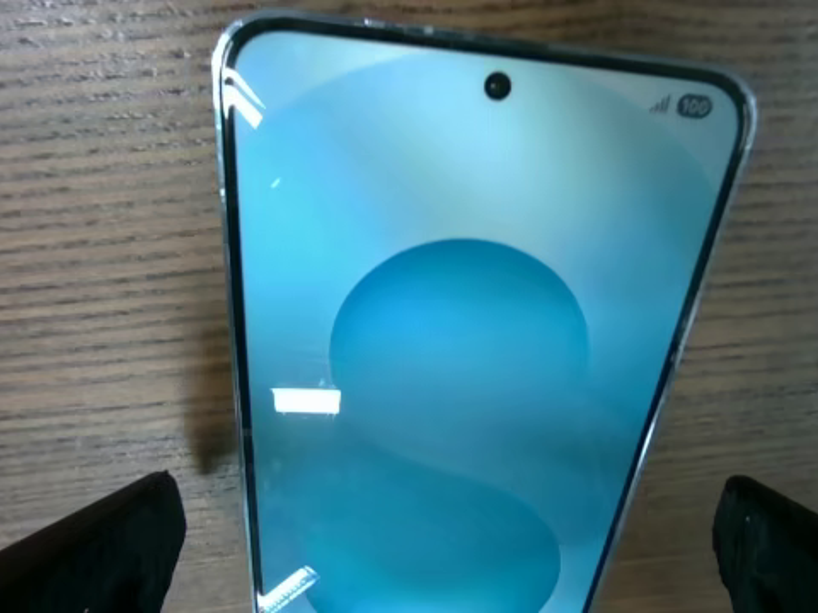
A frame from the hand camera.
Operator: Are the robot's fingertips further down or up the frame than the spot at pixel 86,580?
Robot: The robot's fingertips are further up in the frame.
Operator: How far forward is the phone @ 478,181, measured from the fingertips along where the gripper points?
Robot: Close to 0.6 centimetres.
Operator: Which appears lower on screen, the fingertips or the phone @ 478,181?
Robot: In the picture, the fingertips appear lower than the phone @ 478,181.
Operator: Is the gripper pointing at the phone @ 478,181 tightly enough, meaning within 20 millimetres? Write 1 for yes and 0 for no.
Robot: 0
